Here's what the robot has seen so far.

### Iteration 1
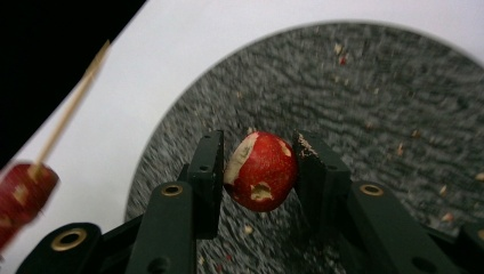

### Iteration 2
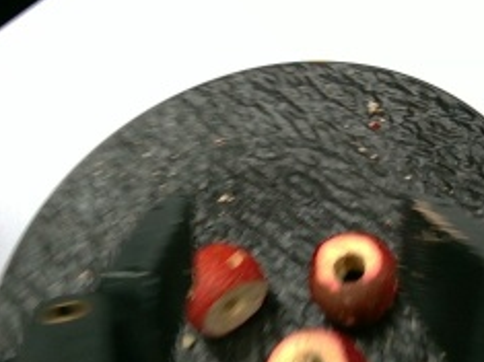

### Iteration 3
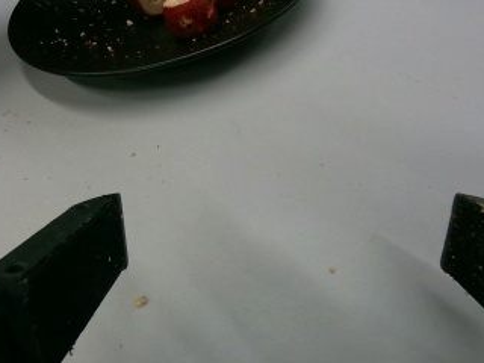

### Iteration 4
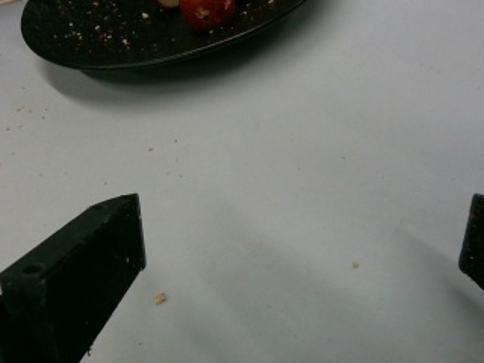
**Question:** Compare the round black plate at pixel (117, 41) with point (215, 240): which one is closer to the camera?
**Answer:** Point (215, 240).

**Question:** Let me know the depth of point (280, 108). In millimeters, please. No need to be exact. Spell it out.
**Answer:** One hundred sixty millimetres.

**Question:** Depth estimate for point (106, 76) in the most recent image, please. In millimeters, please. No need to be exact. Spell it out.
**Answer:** Two hundred six millimetres.

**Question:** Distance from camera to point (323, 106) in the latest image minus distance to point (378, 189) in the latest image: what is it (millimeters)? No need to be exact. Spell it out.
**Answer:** Thirty-one millimetres.

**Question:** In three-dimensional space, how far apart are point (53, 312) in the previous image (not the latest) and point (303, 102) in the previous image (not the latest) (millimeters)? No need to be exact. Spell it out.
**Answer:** One hundred thirty-eight millimetres.

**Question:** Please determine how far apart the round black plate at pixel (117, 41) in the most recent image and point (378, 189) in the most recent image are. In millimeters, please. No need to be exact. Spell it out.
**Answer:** One hundred seventy-two millimetres.

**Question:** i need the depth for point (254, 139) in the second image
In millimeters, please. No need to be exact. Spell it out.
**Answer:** Two hundred eleven millimetres.

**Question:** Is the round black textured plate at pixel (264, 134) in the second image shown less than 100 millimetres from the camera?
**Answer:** No.

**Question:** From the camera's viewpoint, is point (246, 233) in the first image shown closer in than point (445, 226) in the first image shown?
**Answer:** No.

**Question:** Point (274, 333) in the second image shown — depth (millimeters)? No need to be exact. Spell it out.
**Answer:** One hundred fifty-one millimetres.

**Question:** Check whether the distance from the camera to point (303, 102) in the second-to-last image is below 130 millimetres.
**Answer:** No.

